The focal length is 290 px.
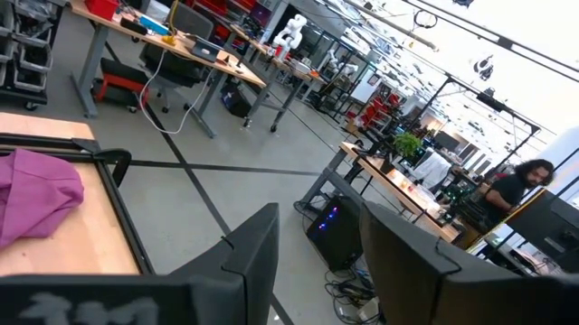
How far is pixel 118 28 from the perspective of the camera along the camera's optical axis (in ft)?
6.584

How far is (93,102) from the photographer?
2399mm

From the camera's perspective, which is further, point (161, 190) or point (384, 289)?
point (161, 190)

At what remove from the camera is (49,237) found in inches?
21.56

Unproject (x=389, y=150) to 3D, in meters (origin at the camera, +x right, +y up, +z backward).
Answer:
(0.936, 0.128, -2.762)

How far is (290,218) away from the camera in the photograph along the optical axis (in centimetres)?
282.0

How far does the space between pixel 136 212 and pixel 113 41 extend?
10.001ft

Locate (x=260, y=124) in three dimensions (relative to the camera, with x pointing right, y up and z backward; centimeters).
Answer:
(-47.0, 61.5, -452.9)

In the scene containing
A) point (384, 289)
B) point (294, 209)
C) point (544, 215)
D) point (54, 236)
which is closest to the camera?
point (384, 289)

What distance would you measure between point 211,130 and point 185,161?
2.520 ft

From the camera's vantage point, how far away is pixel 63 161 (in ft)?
2.165

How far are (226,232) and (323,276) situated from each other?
2.865ft

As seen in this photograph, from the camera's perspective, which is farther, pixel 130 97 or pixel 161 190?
pixel 130 97

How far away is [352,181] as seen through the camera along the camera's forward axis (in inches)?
131.82

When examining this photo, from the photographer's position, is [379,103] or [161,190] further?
[379,103]

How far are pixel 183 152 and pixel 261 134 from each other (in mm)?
1676

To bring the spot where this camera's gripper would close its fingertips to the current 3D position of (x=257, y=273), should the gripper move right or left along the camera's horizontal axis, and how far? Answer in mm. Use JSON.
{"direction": "left", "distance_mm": 18}

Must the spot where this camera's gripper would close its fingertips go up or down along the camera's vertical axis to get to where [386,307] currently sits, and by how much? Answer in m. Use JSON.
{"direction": "down", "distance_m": 0.022}

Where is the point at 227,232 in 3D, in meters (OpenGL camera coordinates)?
(-0.460, -0.503, -2.136)

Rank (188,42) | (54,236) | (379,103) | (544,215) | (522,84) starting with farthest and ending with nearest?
(379,103)
(522,84)
(188,42)
(544,215)
(54,236)

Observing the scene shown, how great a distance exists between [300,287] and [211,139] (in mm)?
1852

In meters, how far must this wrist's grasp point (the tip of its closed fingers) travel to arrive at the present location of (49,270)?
0.610

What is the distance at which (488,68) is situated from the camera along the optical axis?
4.224 m

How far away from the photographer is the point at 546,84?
3.763 m

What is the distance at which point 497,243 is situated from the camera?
2145 millimetres

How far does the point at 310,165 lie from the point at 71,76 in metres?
2.953

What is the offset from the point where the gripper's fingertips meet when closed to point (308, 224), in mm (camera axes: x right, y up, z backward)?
(163, -579, -2775)
